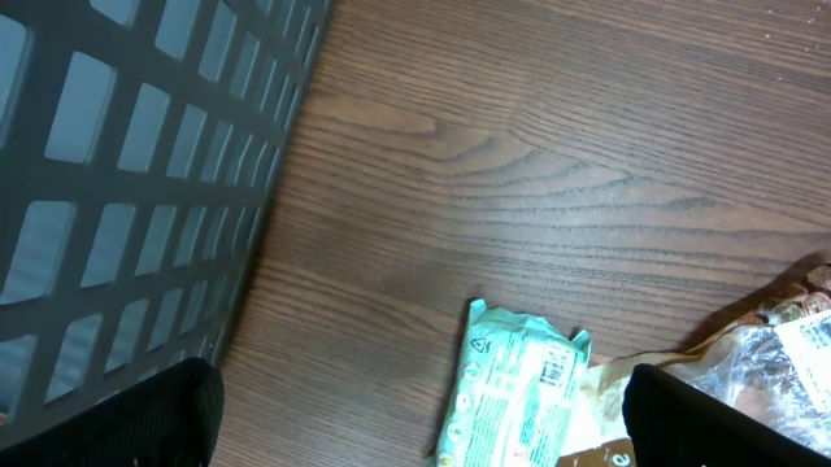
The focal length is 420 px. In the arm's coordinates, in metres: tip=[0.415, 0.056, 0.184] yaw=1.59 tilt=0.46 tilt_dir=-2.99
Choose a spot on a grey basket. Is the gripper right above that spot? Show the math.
Grey basket: at (153, 86)
Going straight down, the gripper lands at: (433, 284)
Gap right in the image ≈ -0.077 m
Gap up in the image ≈ 0.075 m
Image right, in the arm's axes = (cos(yaw), sin(yaw)) = (cos(1.59), sin(1.59)) = (-0.019, 1.000)
Image up, in the arm's axes = (-sin(yaw), cos(yaw)) = (-1.000, -0.019)
Move = gap right · image right + gap up · image up = -0.077 · (-0.019, 1.000) + 0.075 · (-1.000, -0.019) = (-0.074, -0.078) m
Goal = tip + move = (0.415, 0.056) + (-0.074, -0.078) = (0.341, -0.022) m
Length of the move = √((-0.074)² + (-0.078)²) = 0.108 m
Lined up (within 0.02 m)? 0.108 ≥ 0.02, so no
